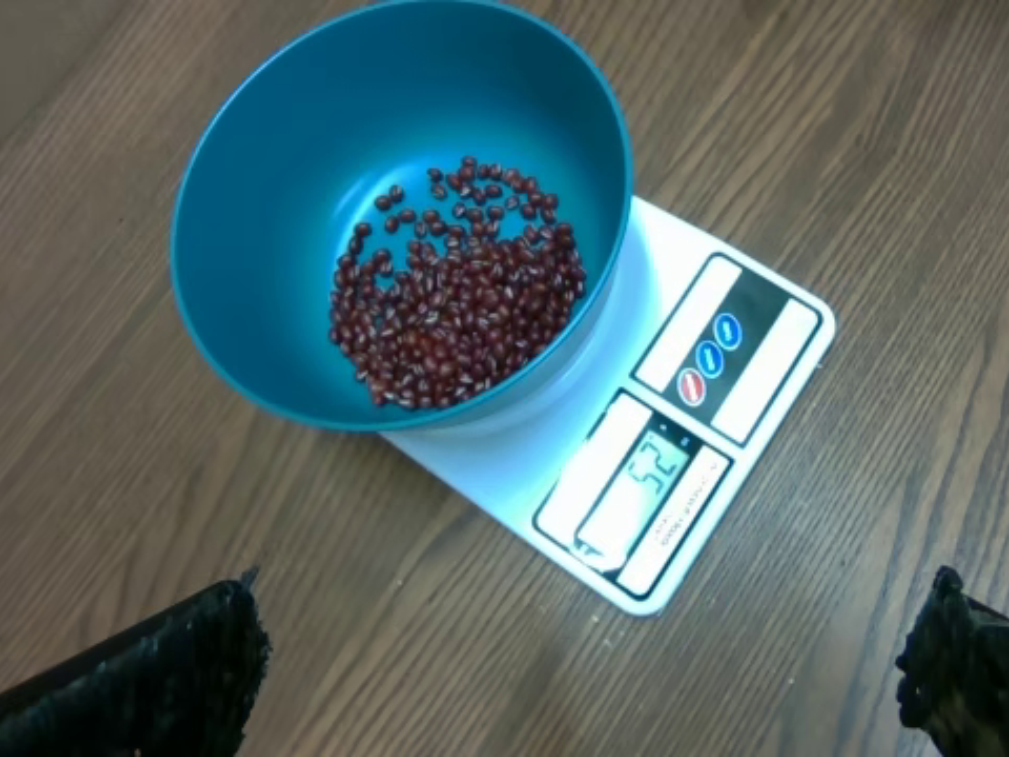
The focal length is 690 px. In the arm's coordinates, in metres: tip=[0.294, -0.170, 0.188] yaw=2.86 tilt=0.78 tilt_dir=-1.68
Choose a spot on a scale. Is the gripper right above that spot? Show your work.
Scale: pixel (606, 465)
Going straight down, the gripper lands at: (674, 608)
Offset right in the image ≈ -0.025 m
Offset up in the image ≈ 0.055 m
Image right, in the arm's axes = (cos(yaw), sin(yaw)) = (cos(2.86), sin(2.86)) = (-0.961, 0.278)
Image up, in the arm's axes = (-sin(yaw), cos(yaw)) = (-0.278, -0.961)
Move = offset right × image right + offset up × image up = -0.025 × (-0.961, 0.278) + 0.055 × (-0.278, -0.961) = (0.009, -0.060) m
Target = tip + move = (0.294, -0.170) + (0.009, -0.060) = (0.303, -0.230) m
Distance to move = √(0.009² + (-0.060)²) = 0.061 m
Lined up (within 0.02 m)? 0.061 ≥ 0.02, so no
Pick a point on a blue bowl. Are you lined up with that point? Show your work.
Blue bowl: pixel (423, 83)
Going straight down, the gripper lands at: (674, 608)
Offset right in the image ≈ -0.095 m
Offset up in the image ≈ 0.208 m
Image right, in the arm's axes = (cos(yaw), sin(yaw)) = (cos(2.86), sin(2.86)) = (-0.961, 0.278)
Image up, in the arm's axes = (-sin(yaw), cos(yaw)) = (-0.278, -0.961)
Move = offset right × image right + offset up × image up = -0.095 × (-0.961, 0.278) + 0.208 × (-0.278, -0.961) = (0.033, -0.226) m
Target = tip + move = (0.294, -0.170) + (0.033, -0.226) = (0.327, -0.396) m
Distance to move = √(0.033² + (-0.226)²) = 0.228 m
Lined up (within 0.02 m)? 0.228 ≥ 0.02, so no
